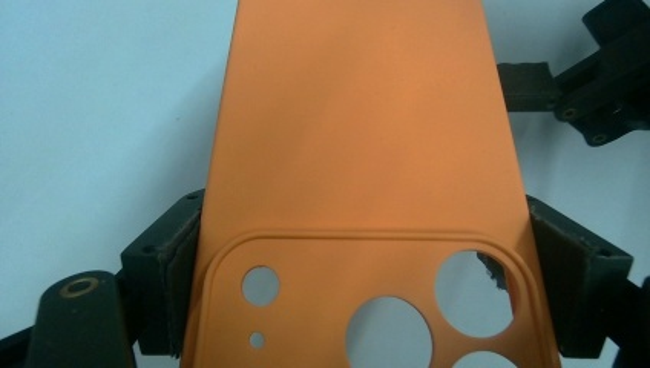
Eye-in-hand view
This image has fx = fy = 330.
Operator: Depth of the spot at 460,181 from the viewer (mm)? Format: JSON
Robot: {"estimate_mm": 73}
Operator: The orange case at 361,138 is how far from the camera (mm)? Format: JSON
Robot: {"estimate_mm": 76}
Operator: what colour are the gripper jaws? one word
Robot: Black
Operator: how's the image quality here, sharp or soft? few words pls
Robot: A bit soft and grainy.
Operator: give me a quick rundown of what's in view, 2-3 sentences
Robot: An orange phone case or cover with round camera cutouts fills the middle of the frame, over a plain pale surface. Black gripper jaws sit against its left and right sides near the bottom. Another black jointed mechanism comes in from the upper right, with its tip by the case's edge.
